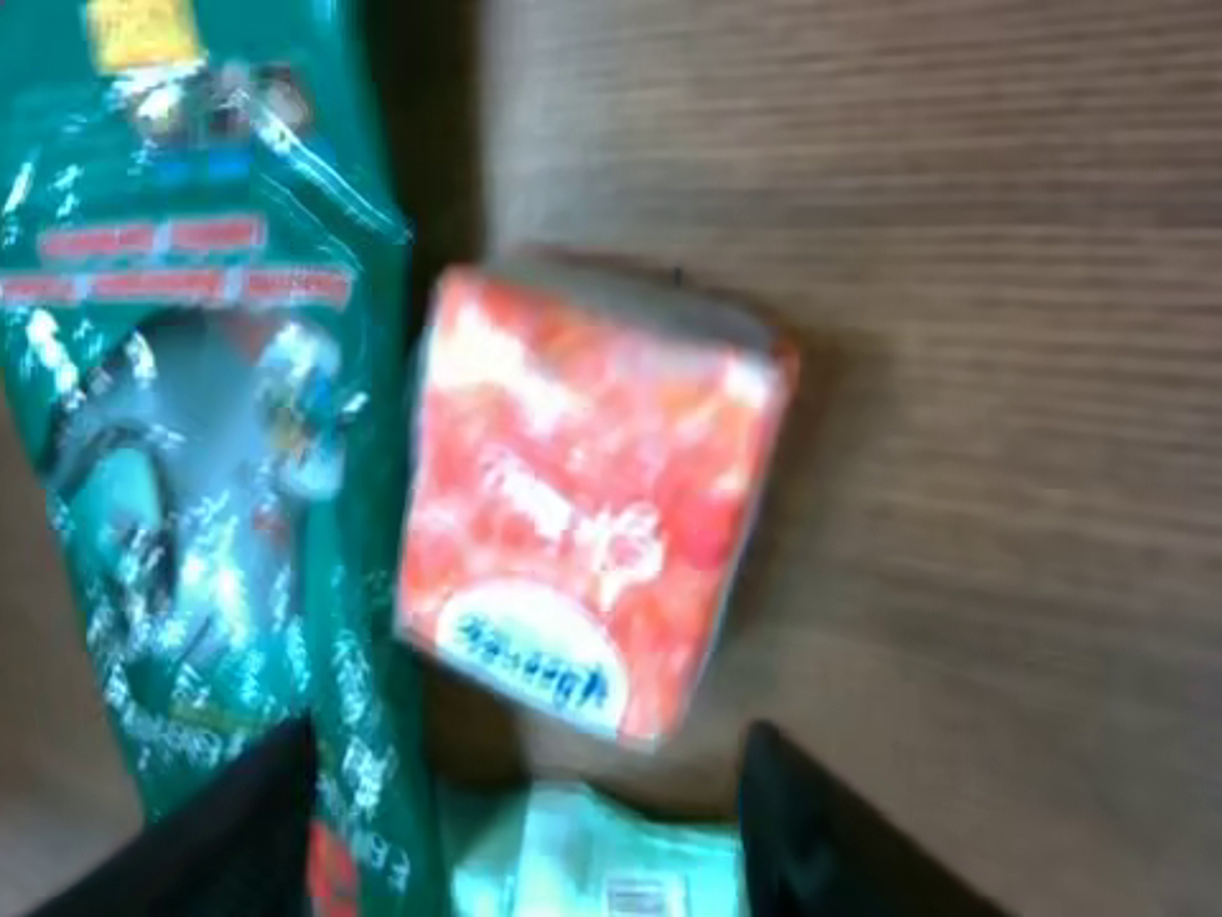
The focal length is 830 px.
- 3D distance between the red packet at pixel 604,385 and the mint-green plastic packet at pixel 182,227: 98mm
